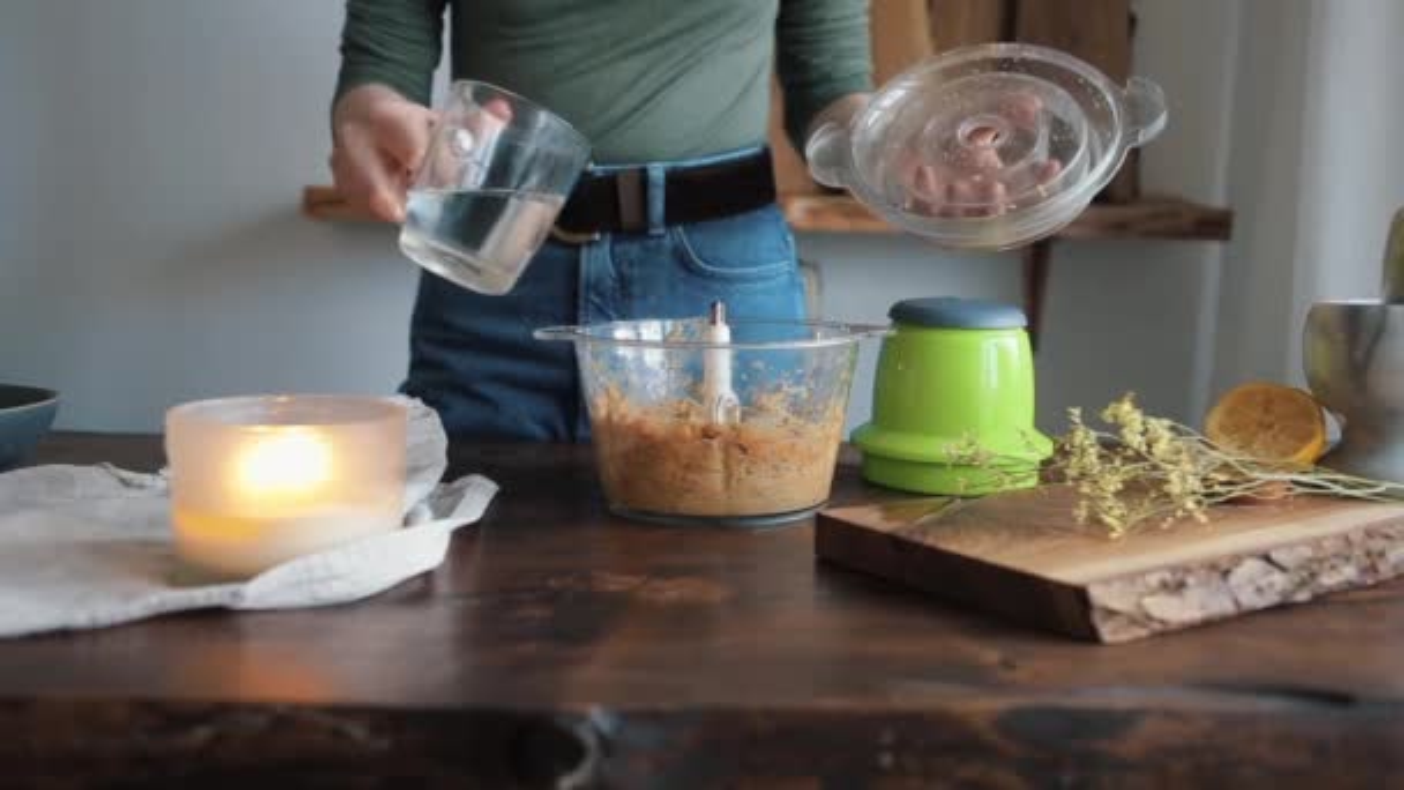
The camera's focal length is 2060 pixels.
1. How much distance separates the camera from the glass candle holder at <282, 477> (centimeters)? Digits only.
99.1
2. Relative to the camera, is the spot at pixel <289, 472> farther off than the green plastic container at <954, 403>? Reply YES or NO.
NO
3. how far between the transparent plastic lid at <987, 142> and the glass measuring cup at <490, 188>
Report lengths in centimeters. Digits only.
29.3
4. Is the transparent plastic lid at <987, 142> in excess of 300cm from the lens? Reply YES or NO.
NO
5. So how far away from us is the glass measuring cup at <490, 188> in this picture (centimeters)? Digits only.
111.8
